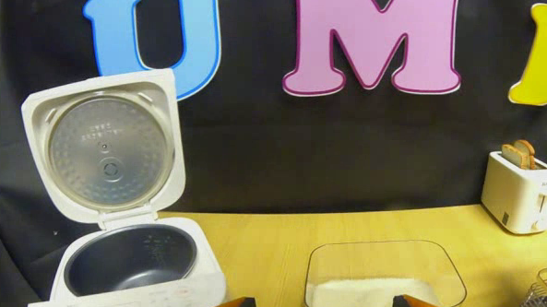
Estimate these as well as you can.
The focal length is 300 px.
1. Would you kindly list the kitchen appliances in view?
There is an open white rice cooker and a white toaster.
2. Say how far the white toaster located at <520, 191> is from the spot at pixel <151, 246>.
About 70.1 cm.
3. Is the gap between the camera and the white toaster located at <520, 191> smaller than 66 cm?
Yes.
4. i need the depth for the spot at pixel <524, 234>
About 46.2 cm.
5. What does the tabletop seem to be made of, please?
Light-coloured wood.
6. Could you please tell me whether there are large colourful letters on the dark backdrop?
Yes, there are.
